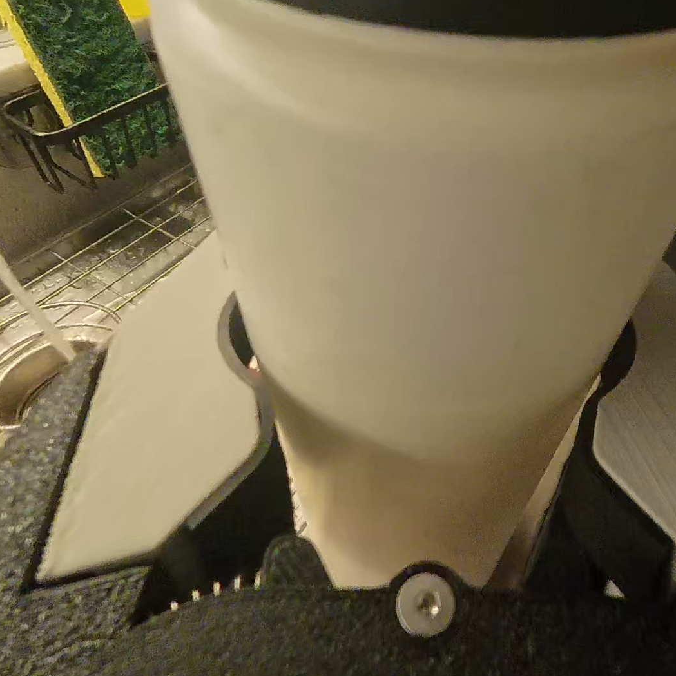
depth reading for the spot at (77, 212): 55.5 centimeters
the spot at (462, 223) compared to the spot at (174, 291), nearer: The spot at (462, 223)
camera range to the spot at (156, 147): 51.8 centimeters
